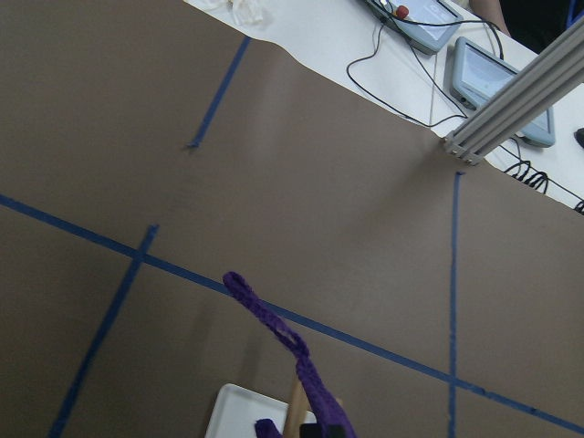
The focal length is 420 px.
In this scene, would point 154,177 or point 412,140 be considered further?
point 412,140

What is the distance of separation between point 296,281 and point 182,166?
0.644 ft

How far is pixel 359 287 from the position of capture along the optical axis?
53.9cm

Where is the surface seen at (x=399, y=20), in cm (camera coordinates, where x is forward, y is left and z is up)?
(100.7, -25.3, 47.7)

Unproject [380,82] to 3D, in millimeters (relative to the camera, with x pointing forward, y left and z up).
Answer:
(915, -189, 300)

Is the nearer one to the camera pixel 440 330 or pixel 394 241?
pixel 440 330

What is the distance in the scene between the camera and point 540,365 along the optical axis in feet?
1.95

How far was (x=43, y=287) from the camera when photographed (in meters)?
0.40

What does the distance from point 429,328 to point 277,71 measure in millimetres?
433

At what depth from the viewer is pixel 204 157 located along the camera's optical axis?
537 millimetres

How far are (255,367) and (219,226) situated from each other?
0.16 meters

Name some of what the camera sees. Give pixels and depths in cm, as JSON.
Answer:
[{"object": "rack", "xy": [238, 411], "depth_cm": 41.8}]

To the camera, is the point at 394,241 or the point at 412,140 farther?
the point at 412,140

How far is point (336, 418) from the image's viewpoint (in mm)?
240

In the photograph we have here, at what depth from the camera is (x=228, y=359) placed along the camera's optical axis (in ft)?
1.44

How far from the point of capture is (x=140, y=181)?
19.25 inches

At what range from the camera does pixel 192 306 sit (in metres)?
0.45

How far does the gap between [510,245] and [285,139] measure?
15.82 inches
